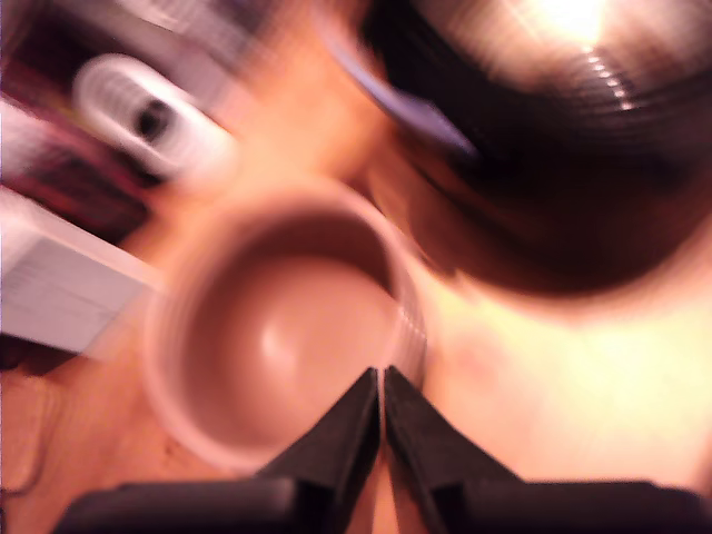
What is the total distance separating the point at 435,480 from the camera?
0.08m

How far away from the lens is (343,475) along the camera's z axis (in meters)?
0.08

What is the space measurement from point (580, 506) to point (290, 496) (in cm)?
3.1

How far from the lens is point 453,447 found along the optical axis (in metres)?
0.09

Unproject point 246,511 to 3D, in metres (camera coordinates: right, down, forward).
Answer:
(-0.012, 0.027, 0.055)

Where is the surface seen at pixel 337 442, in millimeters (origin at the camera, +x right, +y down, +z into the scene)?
(-4, 32, 92)

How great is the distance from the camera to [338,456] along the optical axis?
8.7 centimetres

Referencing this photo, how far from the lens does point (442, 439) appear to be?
0.09m

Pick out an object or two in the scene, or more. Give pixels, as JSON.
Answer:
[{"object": "rice cooker", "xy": [556, 166]}, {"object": "metallic pot", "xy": [283, 328]}]

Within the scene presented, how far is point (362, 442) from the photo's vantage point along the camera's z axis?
0.10m

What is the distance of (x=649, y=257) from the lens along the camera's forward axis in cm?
34.0

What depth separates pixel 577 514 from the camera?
5.3cm

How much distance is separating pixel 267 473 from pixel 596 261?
12.78 inches
